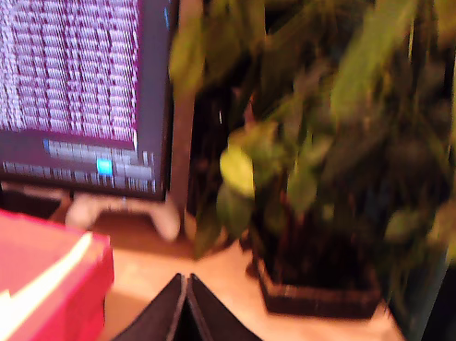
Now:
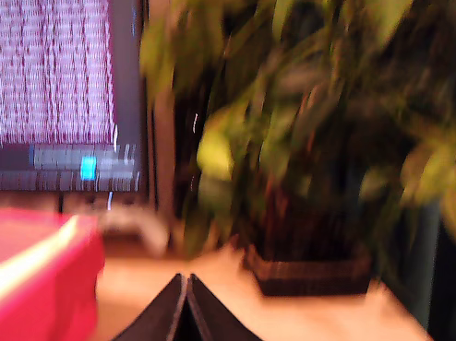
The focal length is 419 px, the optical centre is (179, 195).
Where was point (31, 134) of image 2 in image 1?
[47, 129]
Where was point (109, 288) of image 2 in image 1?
[118, 283]
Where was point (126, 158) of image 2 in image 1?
[144, 165]
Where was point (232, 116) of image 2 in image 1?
[261, 135]
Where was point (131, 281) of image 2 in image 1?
[140, 277]
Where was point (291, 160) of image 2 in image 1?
[319, 191]
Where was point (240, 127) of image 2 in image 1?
[267, 150]
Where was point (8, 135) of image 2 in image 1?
[23, 127]
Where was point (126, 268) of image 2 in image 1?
[136, 260]
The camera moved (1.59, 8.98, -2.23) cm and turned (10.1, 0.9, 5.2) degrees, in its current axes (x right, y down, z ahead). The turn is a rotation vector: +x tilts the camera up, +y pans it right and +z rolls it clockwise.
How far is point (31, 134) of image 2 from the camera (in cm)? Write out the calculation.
Same point in image 1: (47, 129)
Lens distortion: small
Without the rotation = (47, 129) rotated by (-10.1, -0.9, -5.2) degrees = (39, 216)
Shift in y = 216 − 134 = 82 px
Pixels from centre = 216 − 195 = 21 px
Depth = (focal length × move down − pixels from centre × move ahead) ÷ shift = (419 × 8.98 − 21 × (-2.23)) ÷ 82 = (3762.62 − (-46.83)) ÷ 82 = 3809.45 ÷ 82 = 46.5 cm
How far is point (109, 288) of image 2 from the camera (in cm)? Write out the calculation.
Same point in image 1: (118, 283)
Lens distortion: small
Without the rotation = (118, 283) rotated by (-10.1, -0.9, -5.2) degrees = (120, 370)
Shift in y = 370 − 288 = 82 px
Pixels from centre = 370 − 195 = 175 px
Depth = (focal length × move down − pixels from centre × move ahead) ÷ shift = (419 × 8.98 − 175 × (-2.23)) ÷ 82 = (3762.62 − (-390.25)) ÷ 82 = 4152.87 ÷ 82 = 50.6 cm
